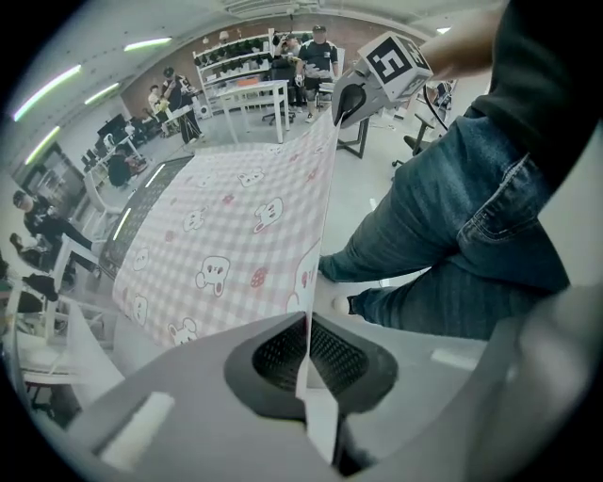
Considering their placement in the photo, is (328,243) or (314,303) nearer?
(314,303)

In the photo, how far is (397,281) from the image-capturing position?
3.098 feet

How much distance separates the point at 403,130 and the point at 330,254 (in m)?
3.410

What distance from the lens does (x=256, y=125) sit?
2021mm

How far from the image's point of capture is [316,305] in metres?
0.901

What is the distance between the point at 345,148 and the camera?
65.14 inches

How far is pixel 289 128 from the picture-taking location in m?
1.849

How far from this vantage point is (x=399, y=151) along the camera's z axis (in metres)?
1.759

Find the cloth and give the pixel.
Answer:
[236,235]

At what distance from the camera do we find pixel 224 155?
48.7 cm

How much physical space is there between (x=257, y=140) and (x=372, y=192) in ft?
5.576

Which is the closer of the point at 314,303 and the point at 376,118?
the point at 314,303

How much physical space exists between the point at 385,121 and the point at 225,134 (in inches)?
130.83

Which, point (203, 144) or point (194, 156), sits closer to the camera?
point (194, 156)

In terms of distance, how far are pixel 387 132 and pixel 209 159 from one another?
3.061m

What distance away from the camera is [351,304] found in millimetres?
813

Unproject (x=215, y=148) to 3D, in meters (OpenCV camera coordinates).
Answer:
(-0.389, -0.407, 0.504)

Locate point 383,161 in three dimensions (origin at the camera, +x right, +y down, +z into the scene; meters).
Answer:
(1.047, -1.035, 1.583)
